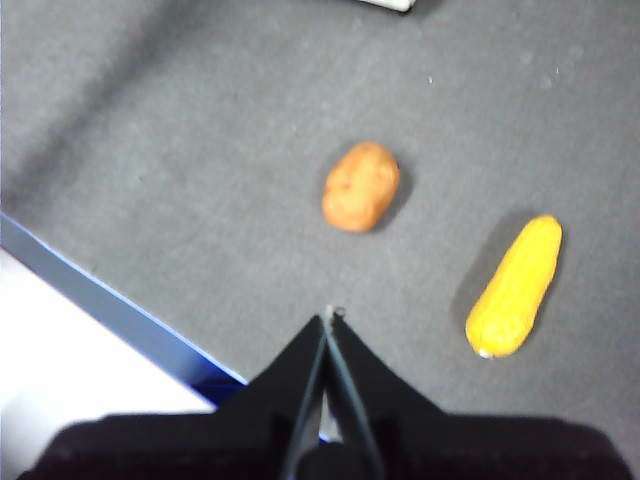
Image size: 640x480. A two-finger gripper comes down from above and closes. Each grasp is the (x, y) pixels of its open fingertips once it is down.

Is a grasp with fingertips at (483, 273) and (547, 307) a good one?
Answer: Yes

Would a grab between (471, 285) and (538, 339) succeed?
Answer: Yes

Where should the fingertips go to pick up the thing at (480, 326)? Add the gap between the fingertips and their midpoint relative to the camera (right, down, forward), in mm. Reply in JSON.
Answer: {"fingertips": [[481, 268], [551, 307]], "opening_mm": 64, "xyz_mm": [162, 43, 390]}

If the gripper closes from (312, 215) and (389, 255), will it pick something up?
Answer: No

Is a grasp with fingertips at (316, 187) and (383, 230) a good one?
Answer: Yes

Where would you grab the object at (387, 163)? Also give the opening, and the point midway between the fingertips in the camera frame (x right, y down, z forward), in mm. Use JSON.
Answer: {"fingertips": [[326, 172], [398, 213]], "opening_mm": 84, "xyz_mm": [32, -45, 433]}

